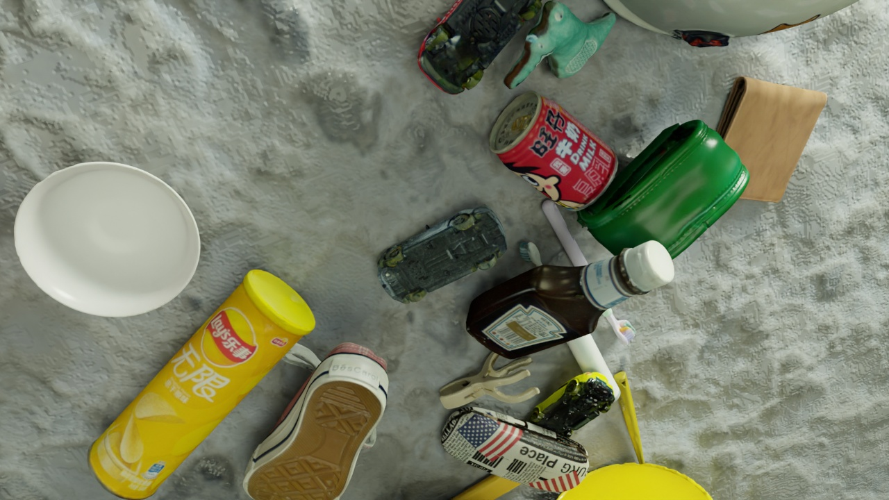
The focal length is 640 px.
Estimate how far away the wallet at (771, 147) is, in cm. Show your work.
Endpoints: (792, 86), (740, 198)
True span ≈ 12.0 cm
Span in the image = √((792 - 740)² + (198 - 86)²) = 123 px
Distance = focal length × true span / span in the image = 640 × 12.0 / 123 = 62.4 cm
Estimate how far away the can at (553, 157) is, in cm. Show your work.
Endpoints: (501, 112), (606, 188)
True span ≈ 11.1 cm
Span in the image = √((606 - 501)² + (188 - 112)²) = 130 px
Distance = focal length × true span / span in the image = 640 × 11.1 / 130 = 54.6 cm
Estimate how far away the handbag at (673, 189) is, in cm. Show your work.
Endpoints: (609, 251), (725, 142)
True span ≈ 13.8 cm
Span in the image = √((725 - 609)² + (251 - 142)²) = 159 px
Distance = focal length × true span / span in the image = 640 × 13.8 / 159 = 55.5 cm
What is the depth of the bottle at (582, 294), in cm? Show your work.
Endpoints: (467, 332), (673, 262)
True span ≈ 18.8 cm
Span in the image = √((673 - 467)² + (332 - 262)²) = 218 px
Distance = focal length × true span / span in the image = 640 × 18.8 / 218 = 55.2 cm
